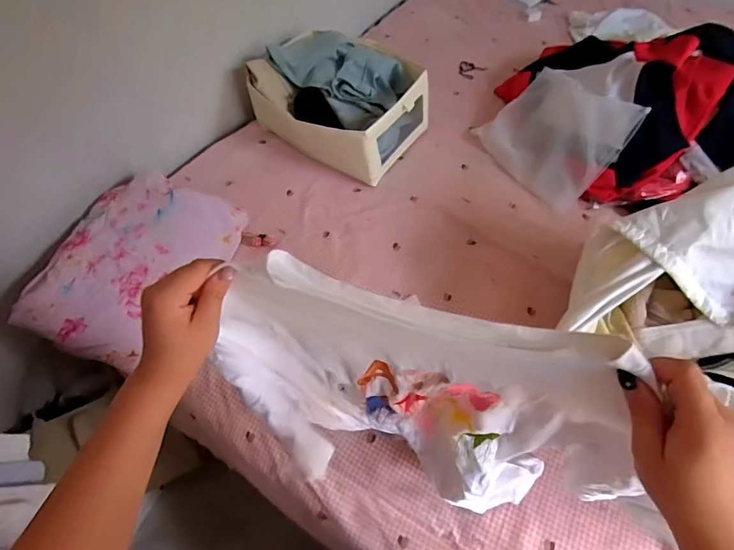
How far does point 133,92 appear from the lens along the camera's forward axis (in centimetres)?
97.2

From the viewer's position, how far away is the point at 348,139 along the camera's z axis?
1018 millimetres

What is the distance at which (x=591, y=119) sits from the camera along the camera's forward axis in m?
1.010

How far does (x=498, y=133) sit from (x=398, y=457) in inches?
33.11

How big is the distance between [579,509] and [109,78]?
46.87 inches

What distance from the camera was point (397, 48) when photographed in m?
1.474

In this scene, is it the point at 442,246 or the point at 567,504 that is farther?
the point at 442,246

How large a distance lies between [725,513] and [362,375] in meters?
0.279

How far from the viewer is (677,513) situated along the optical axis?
261 mm

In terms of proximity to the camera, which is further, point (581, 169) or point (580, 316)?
point (581, 169)

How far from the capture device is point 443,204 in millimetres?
1050

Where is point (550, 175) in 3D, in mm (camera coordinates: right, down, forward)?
(439, -239, 1040)

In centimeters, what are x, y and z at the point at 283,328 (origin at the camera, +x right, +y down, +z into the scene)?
(-7.6, 4.9, 39.7)

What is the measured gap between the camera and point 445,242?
3.234ft

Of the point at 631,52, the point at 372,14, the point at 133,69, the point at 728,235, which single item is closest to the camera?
the point at 728,235

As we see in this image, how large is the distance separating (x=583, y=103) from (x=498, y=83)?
33.1cm

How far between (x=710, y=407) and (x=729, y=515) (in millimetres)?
66

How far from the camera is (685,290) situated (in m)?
0.662

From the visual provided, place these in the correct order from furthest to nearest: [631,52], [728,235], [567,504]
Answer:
[631,52] > [567,504] > [728,235]

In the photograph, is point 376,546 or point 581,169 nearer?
point 376,546

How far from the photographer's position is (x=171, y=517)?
1.145 meters

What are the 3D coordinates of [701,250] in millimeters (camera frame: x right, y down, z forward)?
(489, -36, 635)

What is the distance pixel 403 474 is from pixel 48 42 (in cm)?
95.4
